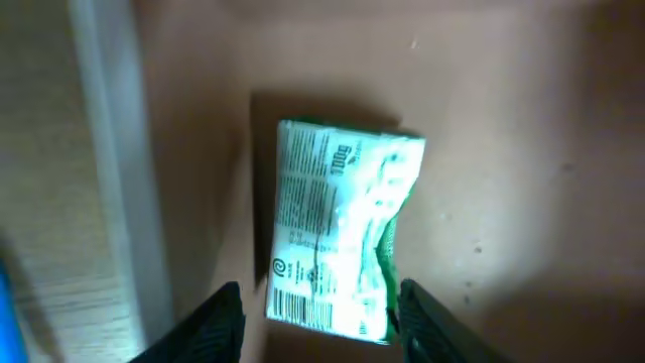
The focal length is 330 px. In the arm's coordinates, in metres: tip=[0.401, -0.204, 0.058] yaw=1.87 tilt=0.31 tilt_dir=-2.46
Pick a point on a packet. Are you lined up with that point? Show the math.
Packet: pixel (338, 237)
Going straight down, the gripper lands at: (330, 256)
Error right in the picture ≈ 0.002 m
Error up in the picture ≈ 0.008 m
Picture right, in the arm's axes = (cos(yaw), sin(yaw)) = (cos(1.87), sin(1.87)) = (-0.295, 0.956)
Picture up, in the arm's axes = (-sin(yaw), cos(yaw)) = (-0.956, -0.295)
Move = error right × picture right + error up × picture up = 0.002 × (-0.295, 0.956) + 0.008 × (-0.956, -0.295) = (-0.008, 0.000) m
New position = tip + move = (0.401, -0.204) + (-0.008, 0.000) = (0.393, -0.204) m
Length of the move = √((-0.008)² + 0.000²) = 0.008 m
Lined up (within 0.02 m)? 0.008 < 0.02, so yes
